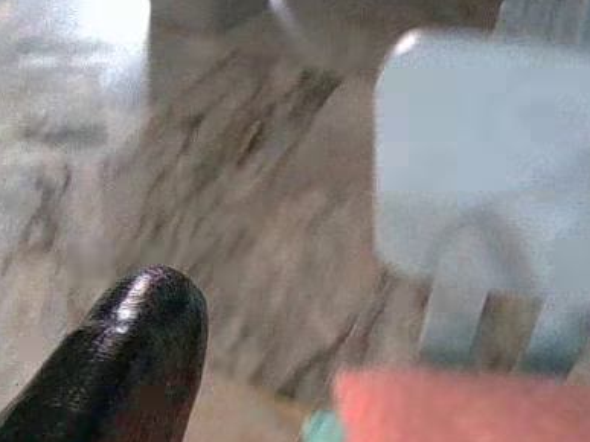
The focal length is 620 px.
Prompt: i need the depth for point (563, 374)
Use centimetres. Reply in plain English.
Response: Its depth is about 51.9cm.

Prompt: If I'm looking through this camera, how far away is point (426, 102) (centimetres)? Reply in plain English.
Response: It's 42.0cm away.

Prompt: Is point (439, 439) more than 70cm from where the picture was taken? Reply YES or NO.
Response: NO

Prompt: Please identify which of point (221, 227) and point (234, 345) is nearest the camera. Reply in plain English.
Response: Point (234, 345) is closer to the camera.

